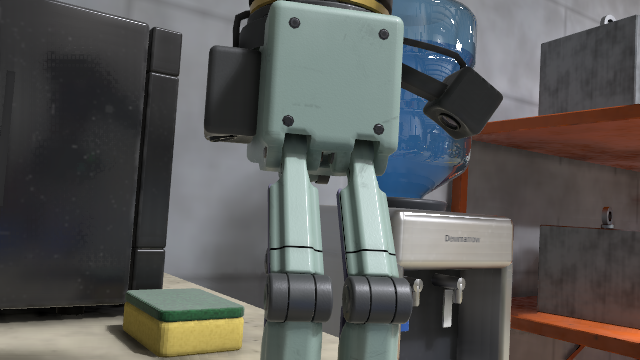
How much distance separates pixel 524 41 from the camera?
1923 mm

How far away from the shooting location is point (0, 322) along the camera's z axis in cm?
44.2

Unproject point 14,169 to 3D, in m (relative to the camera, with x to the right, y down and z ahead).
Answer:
(-0.246, -0.008, 0.438)

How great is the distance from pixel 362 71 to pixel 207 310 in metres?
0.245

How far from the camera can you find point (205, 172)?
123.3cm

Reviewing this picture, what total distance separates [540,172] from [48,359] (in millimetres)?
1892

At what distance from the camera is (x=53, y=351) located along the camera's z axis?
369mm

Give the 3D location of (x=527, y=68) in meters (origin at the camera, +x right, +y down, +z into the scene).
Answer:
(0.735, -0.395, 1.931)

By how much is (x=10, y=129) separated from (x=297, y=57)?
339mm

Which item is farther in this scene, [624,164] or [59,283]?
[624,164]

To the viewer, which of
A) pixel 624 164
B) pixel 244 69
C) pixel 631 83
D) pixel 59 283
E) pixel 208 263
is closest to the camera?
pixel 244 69

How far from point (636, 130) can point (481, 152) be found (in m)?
0.479

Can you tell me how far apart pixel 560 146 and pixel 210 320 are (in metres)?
1.626

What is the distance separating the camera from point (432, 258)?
89.4 centimetres

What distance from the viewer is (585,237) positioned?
1.484 meters

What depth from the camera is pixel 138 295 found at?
42.3cm

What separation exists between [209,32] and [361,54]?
1113 mm

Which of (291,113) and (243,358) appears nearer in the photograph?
(291,113)

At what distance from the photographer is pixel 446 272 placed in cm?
106.9

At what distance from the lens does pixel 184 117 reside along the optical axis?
3.959ft

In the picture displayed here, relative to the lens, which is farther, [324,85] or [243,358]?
[243,358]

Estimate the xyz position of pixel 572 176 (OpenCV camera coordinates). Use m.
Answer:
(0.966, -0.013, 2.086)

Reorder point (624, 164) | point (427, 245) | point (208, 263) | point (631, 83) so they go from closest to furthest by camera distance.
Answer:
point (427, 245) → point (208, 263) → point (631, 83) → point (624, 164)
